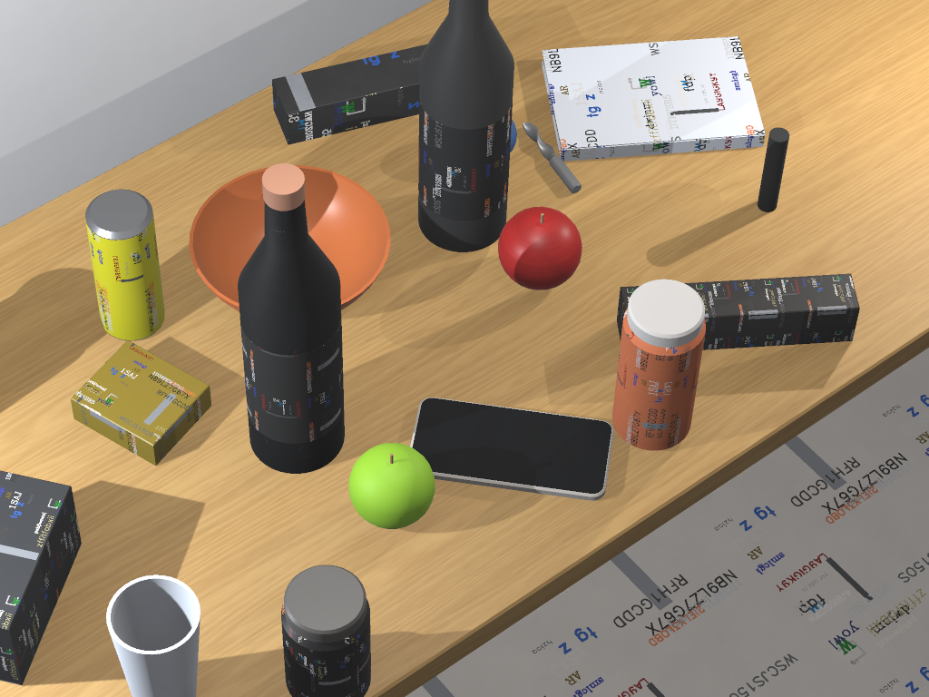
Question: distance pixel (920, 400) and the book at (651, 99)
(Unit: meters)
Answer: 0.81 meters

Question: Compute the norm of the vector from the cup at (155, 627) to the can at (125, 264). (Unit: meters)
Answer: 0.31 meters

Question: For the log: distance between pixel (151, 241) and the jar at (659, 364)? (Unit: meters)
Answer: 0.41 meters

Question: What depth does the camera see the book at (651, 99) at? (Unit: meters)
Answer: 2.16 meters

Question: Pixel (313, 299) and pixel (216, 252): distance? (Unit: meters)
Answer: 0.28 meters

